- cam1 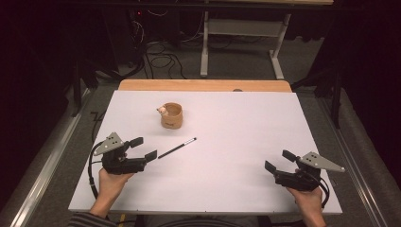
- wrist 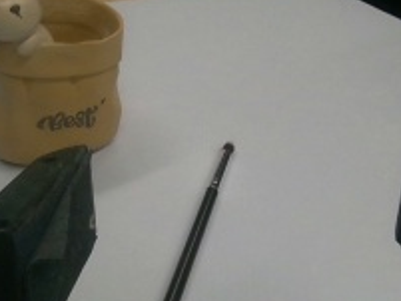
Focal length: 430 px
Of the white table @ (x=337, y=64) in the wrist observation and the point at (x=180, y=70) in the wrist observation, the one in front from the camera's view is the point at (x=180, y=70) in the wrist observation.
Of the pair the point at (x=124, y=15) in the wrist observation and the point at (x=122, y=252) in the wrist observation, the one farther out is the point at (x=124, y=15) in the wrist observation.
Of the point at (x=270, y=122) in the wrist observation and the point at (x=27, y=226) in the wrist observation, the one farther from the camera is the point at (x=270, y=122) in the wrist observation.
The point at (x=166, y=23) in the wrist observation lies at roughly 17.4 inches from the camera.
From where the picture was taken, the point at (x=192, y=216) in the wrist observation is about 9.7 inches away.
